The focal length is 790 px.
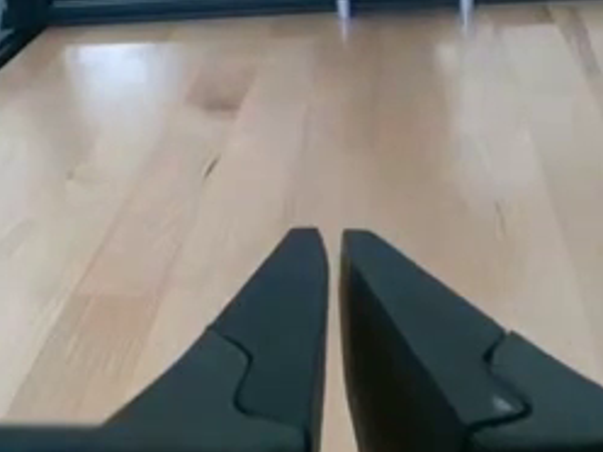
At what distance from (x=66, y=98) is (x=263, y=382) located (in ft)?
1.998

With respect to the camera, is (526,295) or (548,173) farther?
(548,173)

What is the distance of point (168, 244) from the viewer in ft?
1.419

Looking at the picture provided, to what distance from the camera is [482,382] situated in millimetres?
68

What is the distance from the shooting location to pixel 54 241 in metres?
0.441

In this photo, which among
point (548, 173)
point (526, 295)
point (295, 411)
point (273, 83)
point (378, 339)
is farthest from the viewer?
point (273, 83)

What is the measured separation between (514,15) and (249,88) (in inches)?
11.04

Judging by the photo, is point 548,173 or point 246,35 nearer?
point 548,173

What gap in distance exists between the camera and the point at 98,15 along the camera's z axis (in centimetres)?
82.0

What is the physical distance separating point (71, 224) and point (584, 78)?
38.7 cm

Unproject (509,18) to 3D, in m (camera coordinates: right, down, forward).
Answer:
(0.192, -0.195, 0.730)

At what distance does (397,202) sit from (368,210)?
0.019 metres

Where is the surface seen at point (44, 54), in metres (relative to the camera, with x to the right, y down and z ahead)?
(-0.249, -0.167, 0.738)

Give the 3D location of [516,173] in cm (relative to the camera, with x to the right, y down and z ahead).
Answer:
(12.7, -3.2, 47.7)

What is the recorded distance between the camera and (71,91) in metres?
0.648

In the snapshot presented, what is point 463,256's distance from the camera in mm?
409

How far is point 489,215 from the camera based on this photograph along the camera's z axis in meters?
0.439

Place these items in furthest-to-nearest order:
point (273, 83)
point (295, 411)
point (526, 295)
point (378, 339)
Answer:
1. point (273, 83)
2. point (526, 295)
3. point (378, 339)
4. point (295, 411)

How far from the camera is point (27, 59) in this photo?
0.725 meters

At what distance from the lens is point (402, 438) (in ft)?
0.267

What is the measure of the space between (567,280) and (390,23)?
1.376 ft

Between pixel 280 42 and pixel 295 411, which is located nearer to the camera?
pixel 295 411

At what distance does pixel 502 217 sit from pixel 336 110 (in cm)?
18.2
